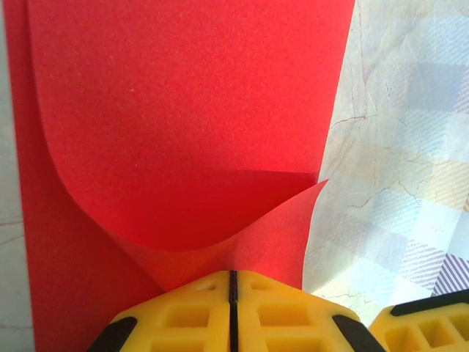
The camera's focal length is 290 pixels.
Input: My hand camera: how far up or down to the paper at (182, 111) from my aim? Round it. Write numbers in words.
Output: Up six centimetres
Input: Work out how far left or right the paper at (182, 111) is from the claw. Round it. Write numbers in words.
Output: Left one centimetre
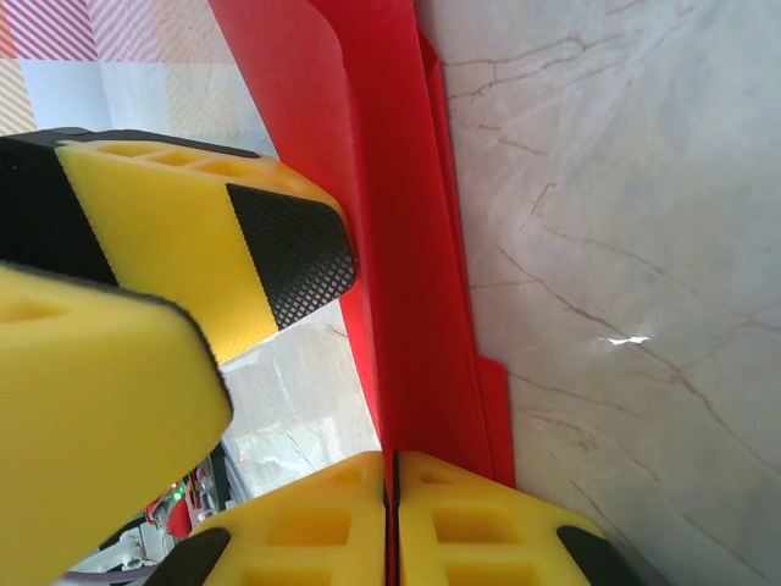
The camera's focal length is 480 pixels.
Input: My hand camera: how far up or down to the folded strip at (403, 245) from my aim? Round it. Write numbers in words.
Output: Up five centimetres
